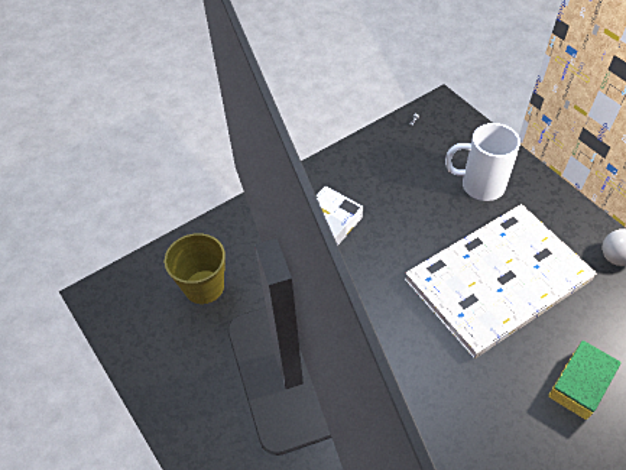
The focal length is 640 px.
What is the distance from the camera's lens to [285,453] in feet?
2.72

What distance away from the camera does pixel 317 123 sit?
2.38m

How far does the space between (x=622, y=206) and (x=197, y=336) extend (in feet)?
3.44

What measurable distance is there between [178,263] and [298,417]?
0.29 m

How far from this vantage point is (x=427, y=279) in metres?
0.97

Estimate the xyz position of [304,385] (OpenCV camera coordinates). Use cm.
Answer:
(-1.2, 20.9, 88.0)

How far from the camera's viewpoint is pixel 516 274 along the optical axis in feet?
3.17

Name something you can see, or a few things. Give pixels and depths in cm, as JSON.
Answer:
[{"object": "sponge", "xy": [584, 379], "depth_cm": 84.5}, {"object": "book", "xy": [499, 279], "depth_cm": 96.2}, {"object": "monitor", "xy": [323, 302], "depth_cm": 51.6}, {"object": "mug", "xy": [485, 167], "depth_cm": 101.9}]

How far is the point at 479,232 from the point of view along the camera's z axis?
1017mm

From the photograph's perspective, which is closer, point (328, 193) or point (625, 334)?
point (625, 334)

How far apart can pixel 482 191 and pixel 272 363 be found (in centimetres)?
45.4

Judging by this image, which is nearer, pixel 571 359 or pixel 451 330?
pixel 571 359

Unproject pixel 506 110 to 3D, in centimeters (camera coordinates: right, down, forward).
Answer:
(72.2, -46.3, 238.8)

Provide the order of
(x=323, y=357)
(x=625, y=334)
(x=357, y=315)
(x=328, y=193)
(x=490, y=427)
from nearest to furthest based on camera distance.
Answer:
(x=357, y=315), (x=323, y=357), (x=490, y=427), (x=625, y=334), (x=328, y=193)

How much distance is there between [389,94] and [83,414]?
1.55 m

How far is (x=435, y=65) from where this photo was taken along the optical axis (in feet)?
8.37

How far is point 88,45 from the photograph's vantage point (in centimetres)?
268.6

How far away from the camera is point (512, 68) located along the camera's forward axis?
252.9cm
